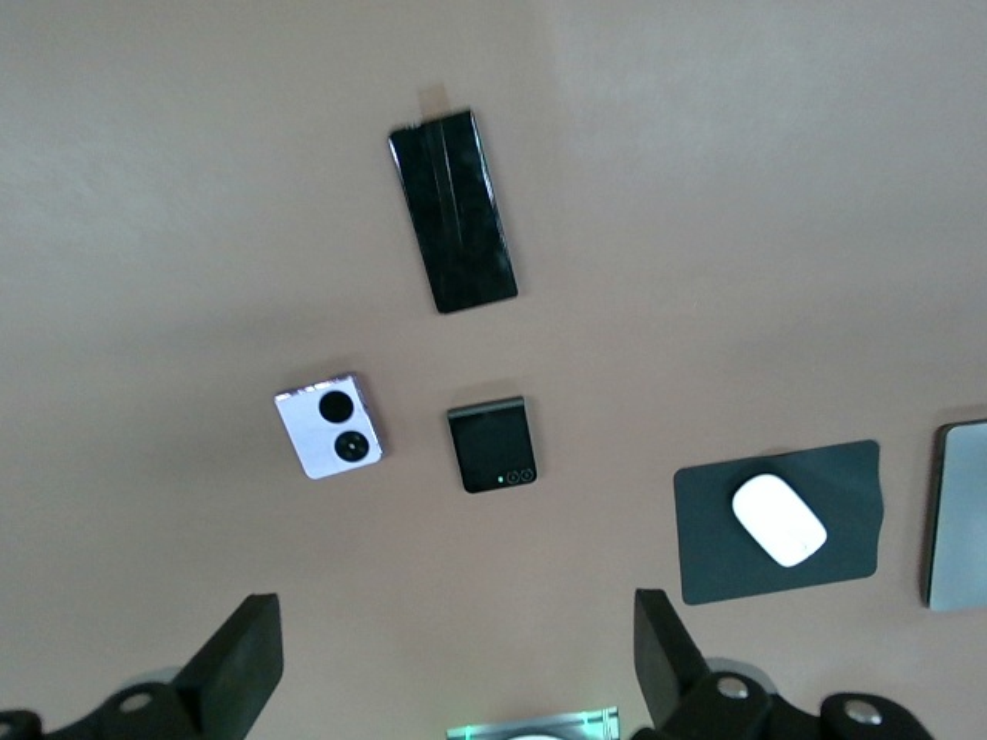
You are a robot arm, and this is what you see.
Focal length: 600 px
If you covered the right half of this photo with your hand, would most of the lilac phone at column 330, row 427 still be visible?

Yes

If this photo were rotated 180 degrees, which side of the lilac phone at column 330, row 427 would the small black phone at column 494, row 446 be on: left or right?

Left

A horizontal line sweeps down the photo from the top edge. Which of the long phone at column 452, row 207 or the small black phone at column 494, row 446 does it touch first?

The long phone

